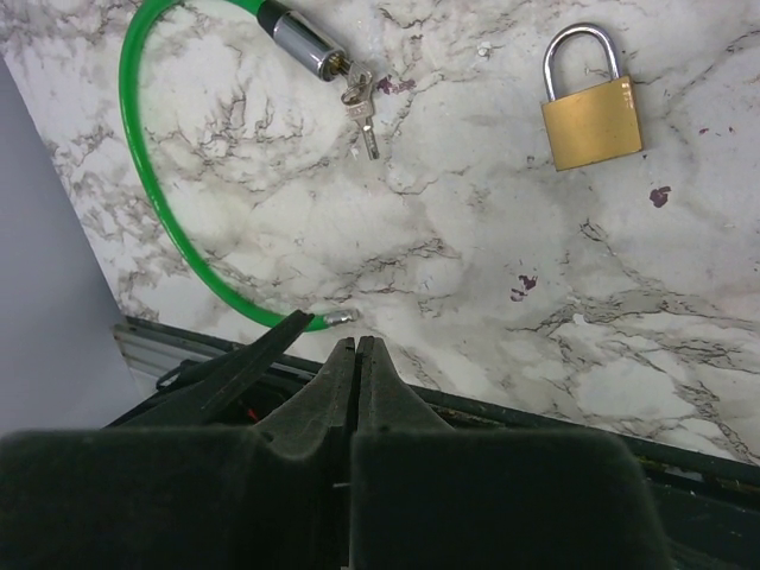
Is the strip of image to the left of the brass padlock at x=591, y=124 narrower than the strip to its right?
no

With a dark bar growing down from the image's top, would the brass padlock at x=591, y=124 stay uncovered longer than the silver shackle at x=578, y=29?
yes

